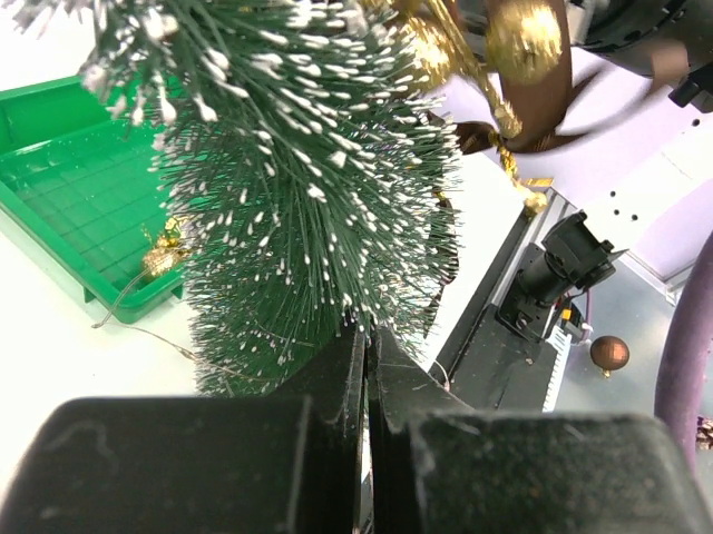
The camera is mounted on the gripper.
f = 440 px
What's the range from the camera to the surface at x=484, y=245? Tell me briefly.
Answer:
Looks like 67.1 cm.
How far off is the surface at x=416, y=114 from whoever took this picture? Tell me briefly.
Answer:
Depth: 11.9 cm.
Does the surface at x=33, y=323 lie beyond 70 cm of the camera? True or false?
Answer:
False.
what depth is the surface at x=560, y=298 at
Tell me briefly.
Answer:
66.0 cm or so.
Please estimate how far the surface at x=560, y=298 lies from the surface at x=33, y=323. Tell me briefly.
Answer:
Looks like 64.8 cm.
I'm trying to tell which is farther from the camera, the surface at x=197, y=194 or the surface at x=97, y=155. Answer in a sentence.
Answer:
The surface at x=97, y=155 is more distant.
